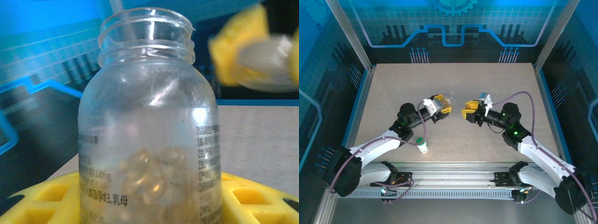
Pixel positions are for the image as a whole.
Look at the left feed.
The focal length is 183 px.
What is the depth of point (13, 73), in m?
0.477
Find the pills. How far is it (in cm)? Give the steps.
Position in the image: (145, 177)
Endpoints: (121, 185), (193, 185)
Apparent span = 193 - 121 = 72 px
True span ≈ 2.0 cm
Distance from the camera = focal length × true span / apparent span = 183 × 2.0 / 72 = 5.1 cm
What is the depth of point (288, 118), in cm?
50.5
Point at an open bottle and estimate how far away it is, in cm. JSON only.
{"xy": [149, 131], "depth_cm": 4.9}
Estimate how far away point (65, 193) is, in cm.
6.9
